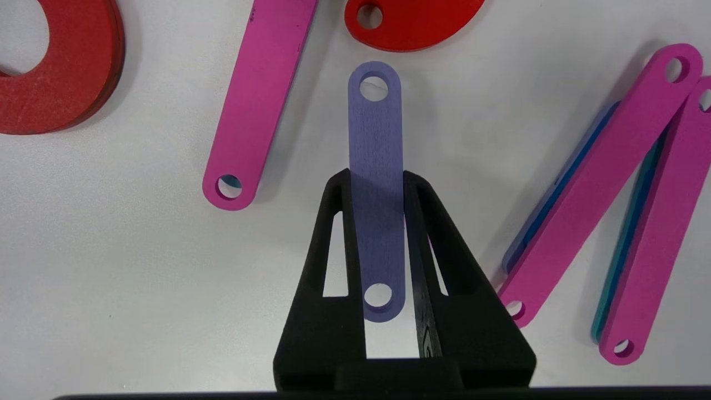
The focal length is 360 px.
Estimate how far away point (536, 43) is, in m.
0.140
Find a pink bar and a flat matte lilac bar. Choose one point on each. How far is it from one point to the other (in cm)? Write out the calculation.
Pink bar: at (255, 100), depth ≈ 12.9 cm
Flat matte lilac bar: at (375, 145), depth ≈ 12.0 cm
Gap across the image ≈ 4.6 cm
Depth gap = 12.9 - 12.0 = 0.9 cm
Straight-line distance = √(gap across the image² + depth gap²) = √(4.6² + 0.9²) = 4.7 cm
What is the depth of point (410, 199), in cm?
11.0
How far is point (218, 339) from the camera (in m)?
0.159
